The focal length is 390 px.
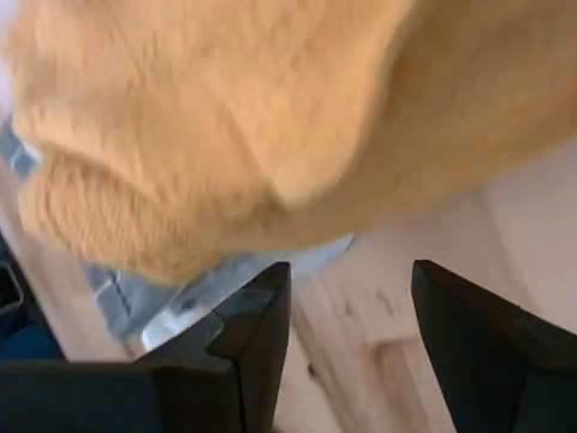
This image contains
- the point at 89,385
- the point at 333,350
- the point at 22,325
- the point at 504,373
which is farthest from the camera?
the point at 22,325

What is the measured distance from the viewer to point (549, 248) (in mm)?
162

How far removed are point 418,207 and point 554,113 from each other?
0.222 ft

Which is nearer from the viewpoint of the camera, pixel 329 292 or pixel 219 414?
pixel 219 414

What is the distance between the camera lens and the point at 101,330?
0.371 metres

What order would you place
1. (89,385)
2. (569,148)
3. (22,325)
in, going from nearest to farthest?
(89,385), (569,148), (22,325)

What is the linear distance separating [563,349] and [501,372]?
0.010 m

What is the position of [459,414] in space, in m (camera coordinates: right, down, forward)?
(0.035, 0.041, 0.077)

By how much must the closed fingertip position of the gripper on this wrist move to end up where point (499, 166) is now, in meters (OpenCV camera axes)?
(0.072, -0.040, 0.052)

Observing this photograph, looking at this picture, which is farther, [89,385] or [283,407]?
[283,407]

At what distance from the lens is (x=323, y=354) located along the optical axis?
0.244 meters

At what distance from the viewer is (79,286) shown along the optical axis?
36.4 cm

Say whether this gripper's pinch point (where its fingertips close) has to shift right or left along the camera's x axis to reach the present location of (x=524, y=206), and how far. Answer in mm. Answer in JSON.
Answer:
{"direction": "right", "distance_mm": 85}

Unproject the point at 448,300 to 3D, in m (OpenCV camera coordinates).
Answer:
(0.034, 0.018, 0.081)

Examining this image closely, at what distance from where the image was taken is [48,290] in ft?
1.287

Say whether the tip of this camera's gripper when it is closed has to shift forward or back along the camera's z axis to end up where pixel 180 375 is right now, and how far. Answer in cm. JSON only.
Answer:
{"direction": "back", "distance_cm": 6.9}

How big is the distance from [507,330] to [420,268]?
1.38 inches

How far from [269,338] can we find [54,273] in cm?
36.8

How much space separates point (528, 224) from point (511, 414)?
0.128 meters

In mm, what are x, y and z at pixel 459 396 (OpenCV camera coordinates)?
(35, 37, 77)

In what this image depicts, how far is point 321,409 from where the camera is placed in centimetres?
25.9

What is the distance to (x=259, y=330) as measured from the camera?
0.068m

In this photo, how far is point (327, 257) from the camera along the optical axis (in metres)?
0.220

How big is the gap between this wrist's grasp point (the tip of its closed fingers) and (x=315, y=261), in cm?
11.6

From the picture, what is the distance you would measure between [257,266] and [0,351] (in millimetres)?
310

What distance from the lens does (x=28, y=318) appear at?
39.7 centimetres

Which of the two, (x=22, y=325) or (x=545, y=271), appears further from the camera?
(x=22, y=325)
